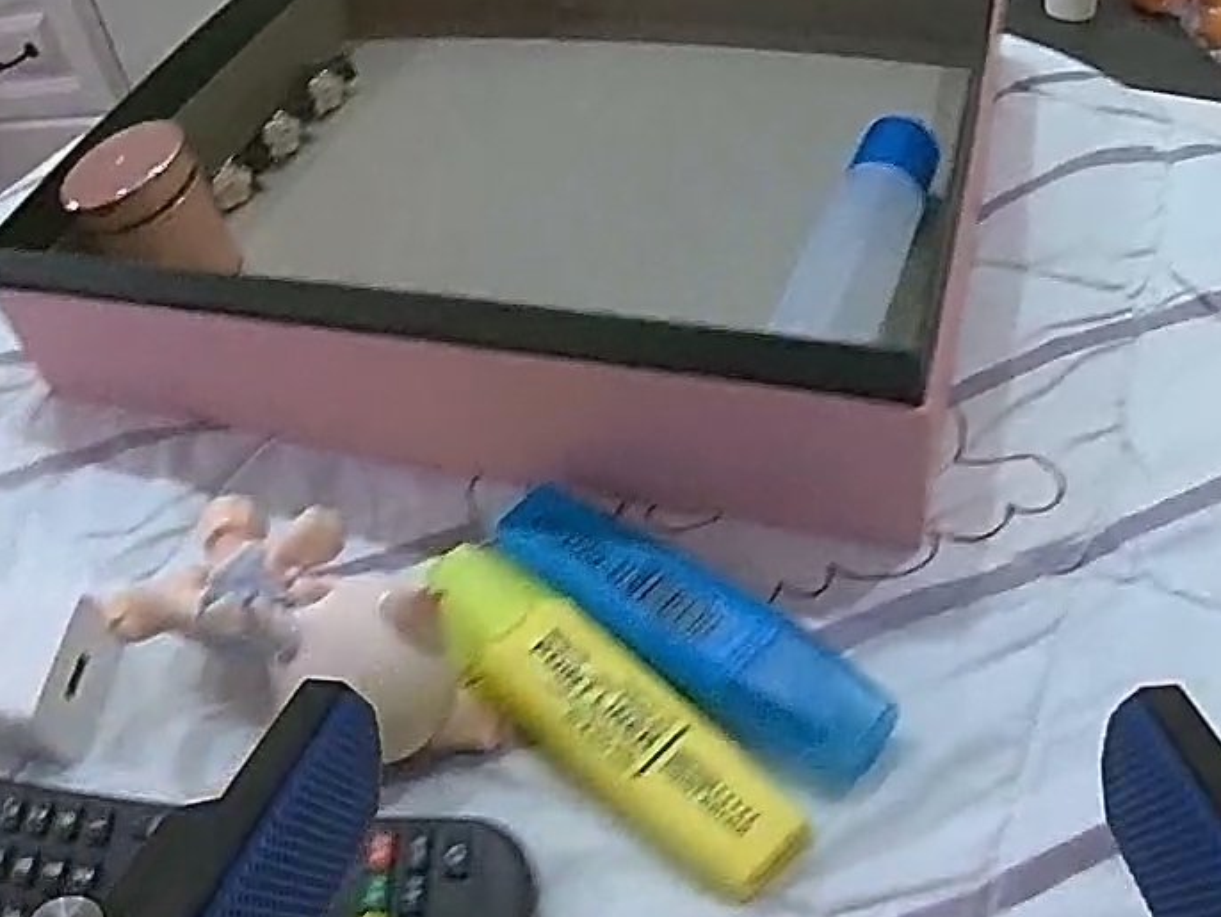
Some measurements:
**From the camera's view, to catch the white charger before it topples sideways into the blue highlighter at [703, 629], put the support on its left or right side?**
right

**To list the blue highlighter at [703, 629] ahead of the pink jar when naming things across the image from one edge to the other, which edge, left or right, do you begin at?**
right

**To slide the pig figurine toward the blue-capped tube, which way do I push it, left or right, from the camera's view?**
right

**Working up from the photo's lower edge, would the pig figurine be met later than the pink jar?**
no

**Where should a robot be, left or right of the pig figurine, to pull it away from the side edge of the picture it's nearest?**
right

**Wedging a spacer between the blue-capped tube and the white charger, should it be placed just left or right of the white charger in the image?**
right

